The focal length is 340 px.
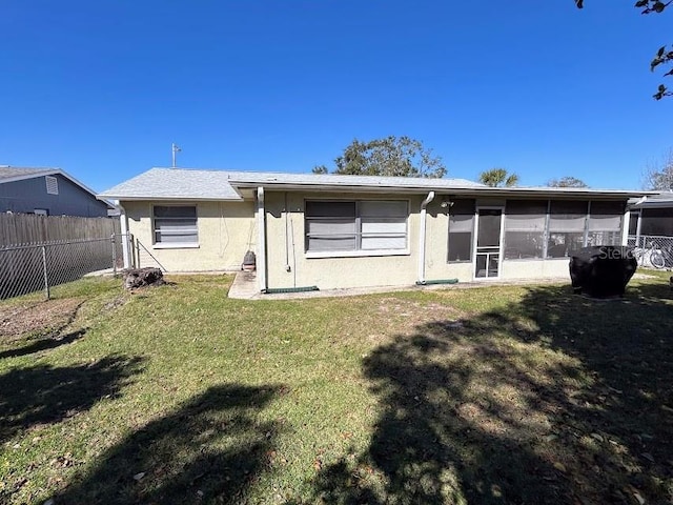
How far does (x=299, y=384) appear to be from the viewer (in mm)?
3727

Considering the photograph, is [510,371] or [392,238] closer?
[510,371]

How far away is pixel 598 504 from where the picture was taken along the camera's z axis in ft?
7.13

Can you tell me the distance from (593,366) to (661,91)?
3.16 metres

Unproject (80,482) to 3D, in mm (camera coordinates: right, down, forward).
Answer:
(-1758, 1578, 2344)

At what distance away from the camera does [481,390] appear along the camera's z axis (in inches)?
141

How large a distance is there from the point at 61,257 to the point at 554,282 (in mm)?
14032

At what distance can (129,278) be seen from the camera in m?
8.38

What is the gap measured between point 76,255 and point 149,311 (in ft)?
21.7

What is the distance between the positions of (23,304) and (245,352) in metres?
5.92

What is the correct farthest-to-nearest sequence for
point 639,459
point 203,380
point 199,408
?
point 203,380 → point 199,408 → point 639,459

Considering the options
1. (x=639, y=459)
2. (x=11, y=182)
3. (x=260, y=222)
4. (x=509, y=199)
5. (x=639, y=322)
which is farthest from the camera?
(x=11, y=182)

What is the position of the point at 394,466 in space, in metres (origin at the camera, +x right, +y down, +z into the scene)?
(0.43, 1.57, 2.50)

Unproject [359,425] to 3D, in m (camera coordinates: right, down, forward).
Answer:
(0.20, 1.52, 2.99)

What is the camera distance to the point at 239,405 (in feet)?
10.8

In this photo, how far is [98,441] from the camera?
278 centimetres

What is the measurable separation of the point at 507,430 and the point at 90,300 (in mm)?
8225

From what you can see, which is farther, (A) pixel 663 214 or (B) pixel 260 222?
(A) pixel 663 214

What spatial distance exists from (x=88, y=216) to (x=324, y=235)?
17.7 meters

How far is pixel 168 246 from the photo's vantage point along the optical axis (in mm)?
11430

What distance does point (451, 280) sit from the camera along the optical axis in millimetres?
9281

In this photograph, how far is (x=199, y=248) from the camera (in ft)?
38.3

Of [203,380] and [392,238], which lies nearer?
[203,380]
